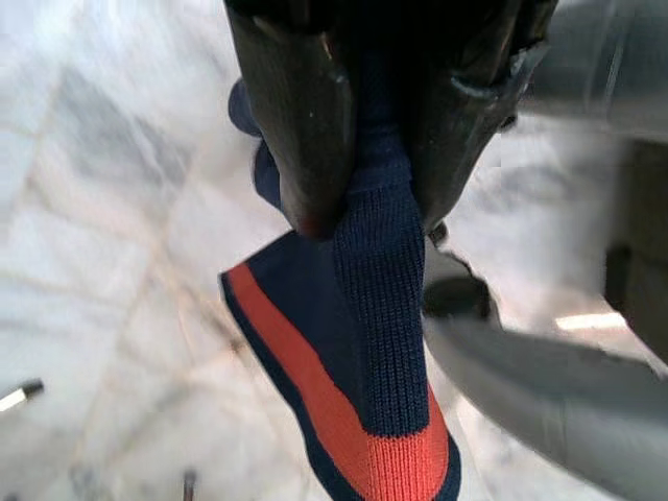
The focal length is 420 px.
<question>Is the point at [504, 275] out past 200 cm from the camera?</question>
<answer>nope</answer>
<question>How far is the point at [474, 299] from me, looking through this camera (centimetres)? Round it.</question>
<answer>44 cm</answer>
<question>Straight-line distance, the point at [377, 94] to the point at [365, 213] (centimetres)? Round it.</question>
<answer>2 cm</answer>
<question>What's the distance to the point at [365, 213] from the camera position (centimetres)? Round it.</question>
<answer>7 cm</answer>
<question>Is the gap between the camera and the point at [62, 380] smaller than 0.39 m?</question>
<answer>nope</answer>
